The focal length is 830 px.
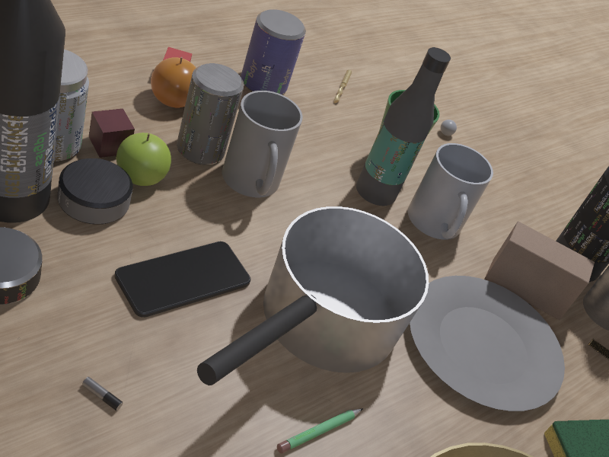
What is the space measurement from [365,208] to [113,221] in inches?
13.60

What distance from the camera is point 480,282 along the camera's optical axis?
106.8 centimetres

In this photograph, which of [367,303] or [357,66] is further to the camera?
[357,66]

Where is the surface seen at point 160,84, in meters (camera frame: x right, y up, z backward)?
(-0.196, 0.196, -1.125)

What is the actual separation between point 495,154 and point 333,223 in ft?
1.438

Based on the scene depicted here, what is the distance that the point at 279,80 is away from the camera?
4.023 ft

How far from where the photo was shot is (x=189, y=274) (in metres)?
0.948

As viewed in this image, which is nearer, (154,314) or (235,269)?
(154,314)

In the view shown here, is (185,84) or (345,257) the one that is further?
(185,84)

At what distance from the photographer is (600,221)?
1.083 metres

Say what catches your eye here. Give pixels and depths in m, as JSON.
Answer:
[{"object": "pot", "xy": [345, 280], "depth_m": 1.016}, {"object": "block", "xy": [109, 131], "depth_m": 1.030}]

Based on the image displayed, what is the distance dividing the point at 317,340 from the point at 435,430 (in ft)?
0.536

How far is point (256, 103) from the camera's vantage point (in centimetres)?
106.5

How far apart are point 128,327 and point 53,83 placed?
265mm

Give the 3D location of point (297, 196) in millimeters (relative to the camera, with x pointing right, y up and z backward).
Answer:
(-10, 43, -1108)

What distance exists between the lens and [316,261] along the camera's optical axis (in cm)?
102.6

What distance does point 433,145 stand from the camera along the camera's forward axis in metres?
1.280

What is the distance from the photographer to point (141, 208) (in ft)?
3.318
